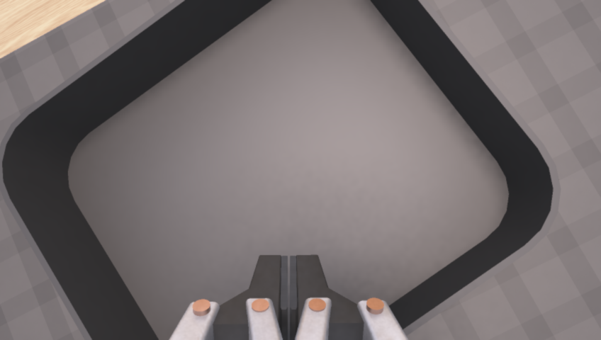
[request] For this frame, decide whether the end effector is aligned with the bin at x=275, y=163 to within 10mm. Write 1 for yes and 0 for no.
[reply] 0
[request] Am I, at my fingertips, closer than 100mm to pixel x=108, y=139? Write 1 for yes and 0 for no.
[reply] 0
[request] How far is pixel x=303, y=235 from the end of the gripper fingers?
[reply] ~126mm
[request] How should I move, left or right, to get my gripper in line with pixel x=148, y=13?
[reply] Left
